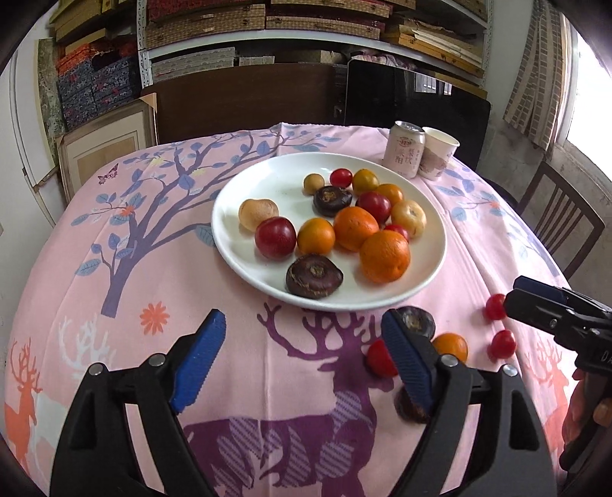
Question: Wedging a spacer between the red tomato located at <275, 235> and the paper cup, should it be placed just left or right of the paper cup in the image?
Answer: left

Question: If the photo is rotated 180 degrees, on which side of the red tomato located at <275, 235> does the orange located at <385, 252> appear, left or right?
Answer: left

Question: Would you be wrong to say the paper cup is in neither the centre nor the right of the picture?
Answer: yes

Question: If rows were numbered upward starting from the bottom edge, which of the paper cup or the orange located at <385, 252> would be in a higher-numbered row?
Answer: the paper cup

